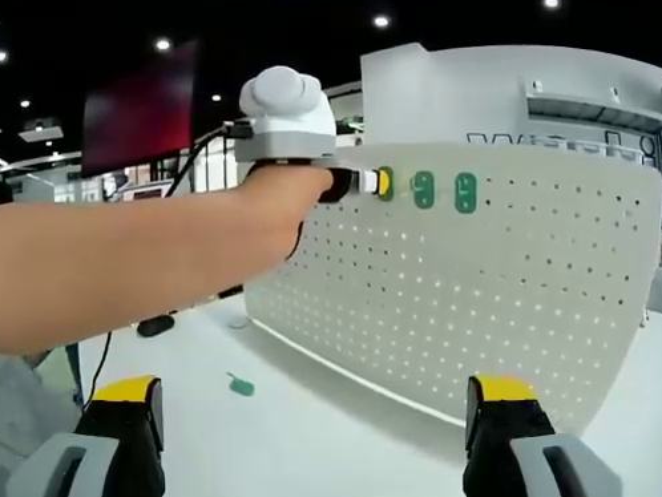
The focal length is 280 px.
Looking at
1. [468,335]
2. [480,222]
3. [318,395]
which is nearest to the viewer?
[480,222]

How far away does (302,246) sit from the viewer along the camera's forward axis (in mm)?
472

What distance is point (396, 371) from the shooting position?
38.4 centimetres

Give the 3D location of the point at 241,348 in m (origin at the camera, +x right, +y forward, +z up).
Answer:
(-0.181, 0.527, -0.205)

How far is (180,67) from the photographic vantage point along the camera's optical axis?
58.3 cm

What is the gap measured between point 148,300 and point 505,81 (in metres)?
2.931

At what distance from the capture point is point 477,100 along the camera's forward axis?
2.116 m

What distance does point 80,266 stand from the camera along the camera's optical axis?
96mm

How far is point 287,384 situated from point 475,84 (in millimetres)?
2840

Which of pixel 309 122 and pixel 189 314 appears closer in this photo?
pixel 309 122

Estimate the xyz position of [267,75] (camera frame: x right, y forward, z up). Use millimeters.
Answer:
(-44, 171, 126)

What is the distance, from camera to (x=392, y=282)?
367 mm

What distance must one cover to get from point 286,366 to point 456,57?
2977 mm

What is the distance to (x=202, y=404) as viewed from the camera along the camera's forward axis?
14.01 inches

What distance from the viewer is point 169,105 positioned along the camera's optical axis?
61.5 centimetres

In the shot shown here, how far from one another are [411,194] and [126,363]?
58.7 centimetres

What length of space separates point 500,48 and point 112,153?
3063 mm

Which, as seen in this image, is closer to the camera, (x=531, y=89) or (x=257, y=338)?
(x=257, y=338)

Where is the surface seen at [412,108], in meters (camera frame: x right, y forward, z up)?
(0.830, 2.469, 1.392)

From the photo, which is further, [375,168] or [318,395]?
[318,395]

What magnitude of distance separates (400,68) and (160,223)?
305.9 centimetres

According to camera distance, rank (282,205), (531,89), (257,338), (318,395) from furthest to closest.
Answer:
(531,89)
(257,338)
(318,395)
(282,205)

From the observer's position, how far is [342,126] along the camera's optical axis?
378.4cm
